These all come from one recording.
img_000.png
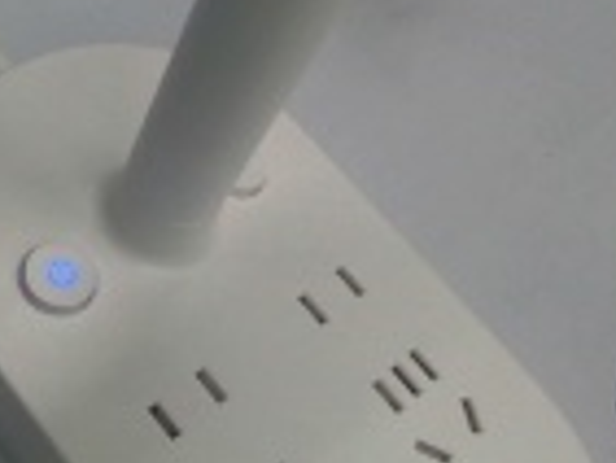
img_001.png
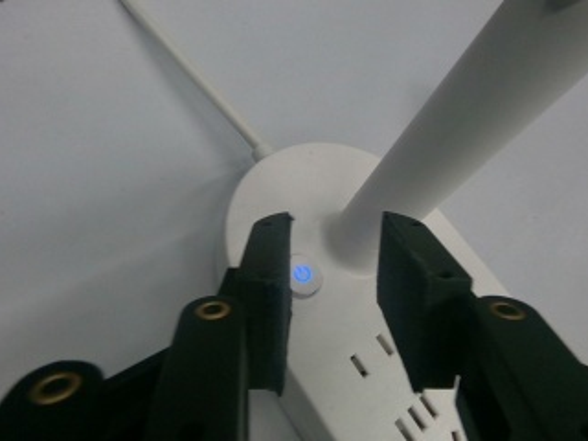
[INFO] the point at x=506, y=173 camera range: 252 millimetres
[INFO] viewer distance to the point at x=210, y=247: 170 millimetres
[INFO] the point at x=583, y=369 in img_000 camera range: 274 millimetres
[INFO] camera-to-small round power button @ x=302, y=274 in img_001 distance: 140 millimetres
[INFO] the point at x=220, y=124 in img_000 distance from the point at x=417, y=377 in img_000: 80 millimetres
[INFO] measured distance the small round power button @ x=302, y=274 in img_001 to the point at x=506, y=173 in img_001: 180 millimetres
